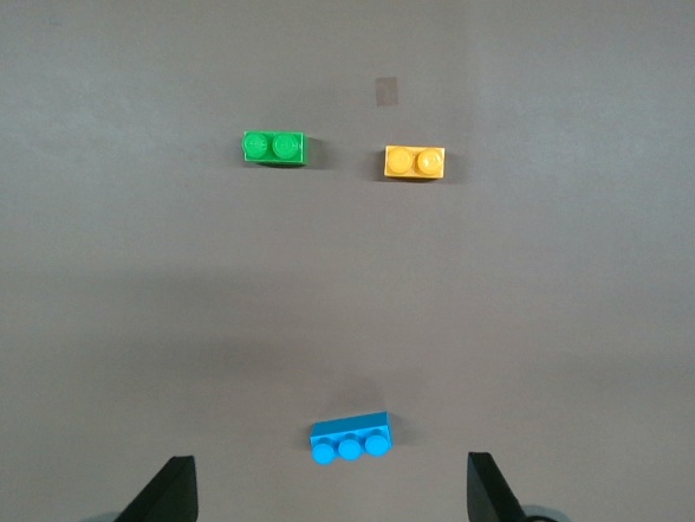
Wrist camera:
> To measure how far the green brick at pixel (266,147) is from the gripper, holding the tape's zero end at the green brick at pixel (266,147), which way would the tape run as seen from the camera, left or right?
right
> Treating the image as a 2D array with row 0 at the bottom, is the block at pixel (352,437) in a lower-numbered row than the green brick at pixel (266,147)?
yes
